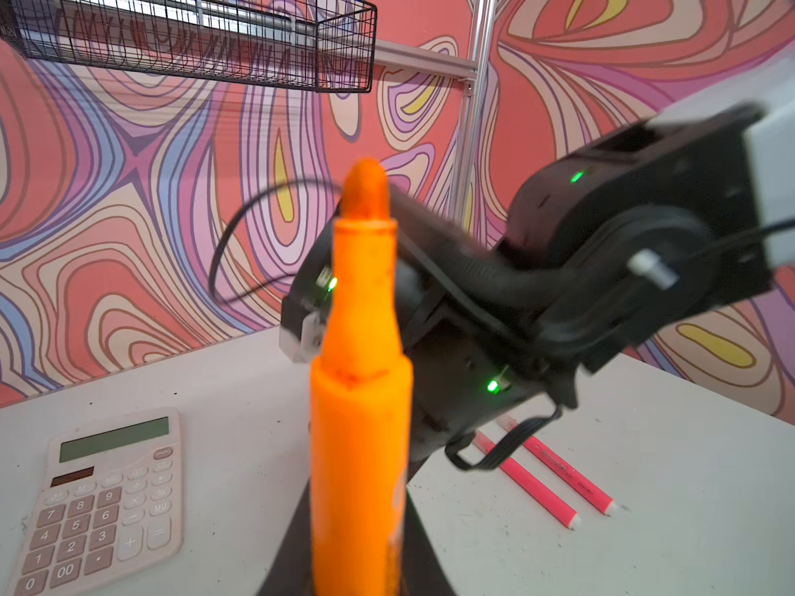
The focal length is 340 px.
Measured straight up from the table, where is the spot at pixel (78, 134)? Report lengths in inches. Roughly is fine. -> 12
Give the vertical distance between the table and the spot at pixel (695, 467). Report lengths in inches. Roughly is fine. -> 0
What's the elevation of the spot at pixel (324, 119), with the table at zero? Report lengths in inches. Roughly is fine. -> 13
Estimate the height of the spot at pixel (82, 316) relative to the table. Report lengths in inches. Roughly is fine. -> 3
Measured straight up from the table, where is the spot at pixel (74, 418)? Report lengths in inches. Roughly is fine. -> 0
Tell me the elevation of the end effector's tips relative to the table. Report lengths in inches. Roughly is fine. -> 9
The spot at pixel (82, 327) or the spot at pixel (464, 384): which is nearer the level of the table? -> spot at pixel (82, 327)
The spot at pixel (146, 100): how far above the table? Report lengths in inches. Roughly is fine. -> 14
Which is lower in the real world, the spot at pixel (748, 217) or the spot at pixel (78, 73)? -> spot at pixel (748, 217)
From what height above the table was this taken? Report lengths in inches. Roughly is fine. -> 12
